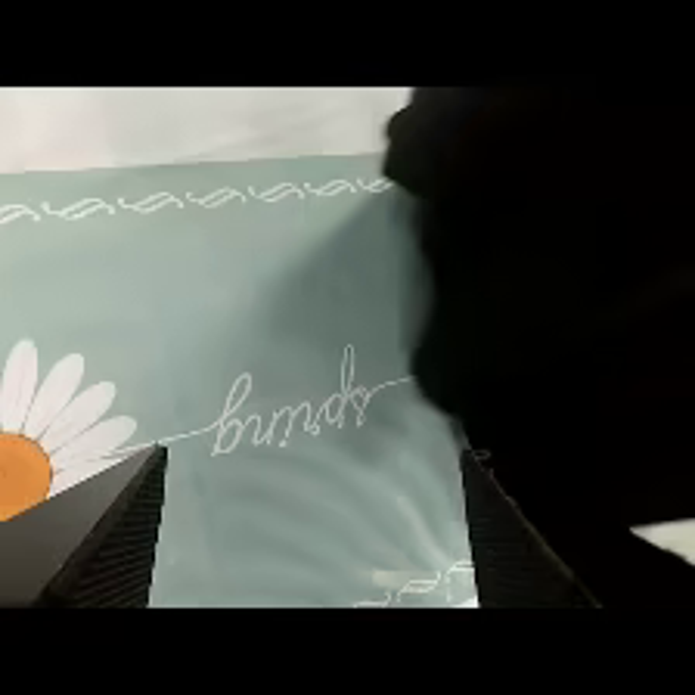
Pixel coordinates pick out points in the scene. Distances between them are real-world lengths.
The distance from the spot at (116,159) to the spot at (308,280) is 114mm.
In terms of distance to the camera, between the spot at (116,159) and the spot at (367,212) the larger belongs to the spot at (367,212).
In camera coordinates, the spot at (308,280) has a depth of 398mm.
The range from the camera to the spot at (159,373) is 352mm.
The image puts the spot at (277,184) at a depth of 397mm.
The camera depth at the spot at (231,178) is 384mm.
